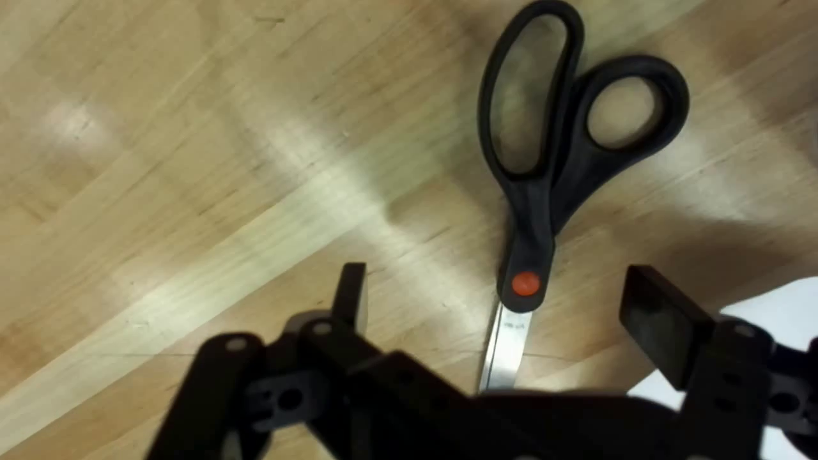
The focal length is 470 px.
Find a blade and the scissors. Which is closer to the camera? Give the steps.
Blade: pixel (509, 326), depth ≈ 20.4 cm
Scissors: pixel (578, 165), depth ≈ 17.2 cm
Compare the depths: 17.2 < 20.4
Closer to the camera: scissors
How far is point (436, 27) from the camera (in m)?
0.170
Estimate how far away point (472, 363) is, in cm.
22.0
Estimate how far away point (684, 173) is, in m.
0.178
